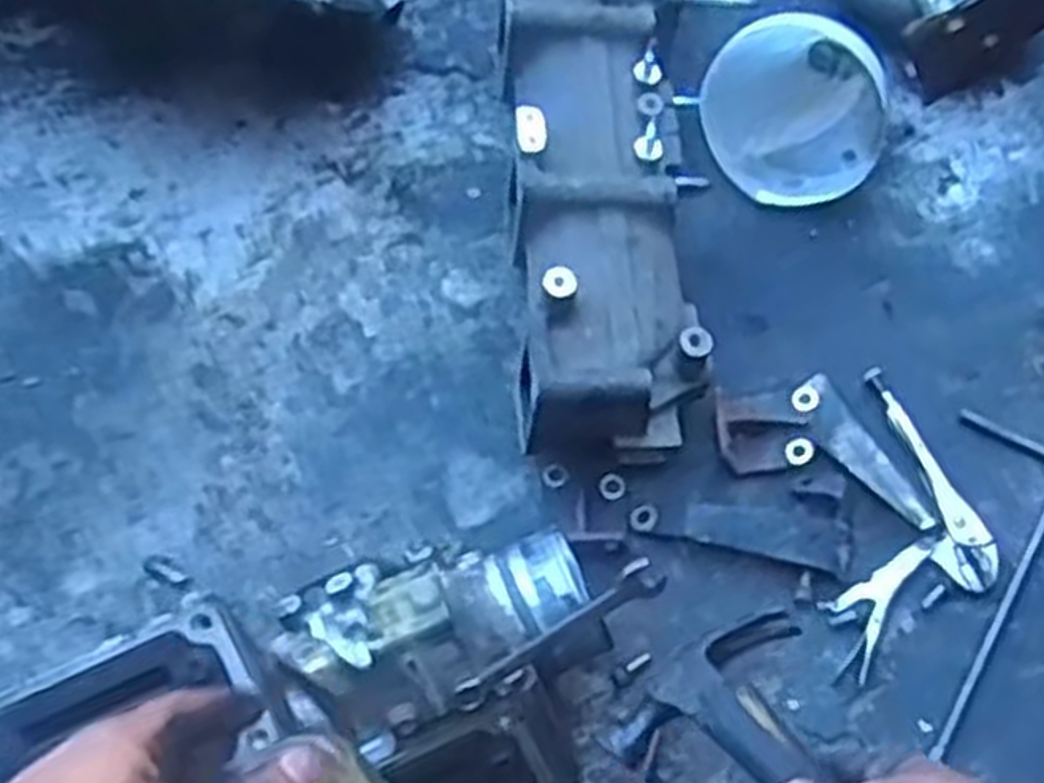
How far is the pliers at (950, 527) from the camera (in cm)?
91.8
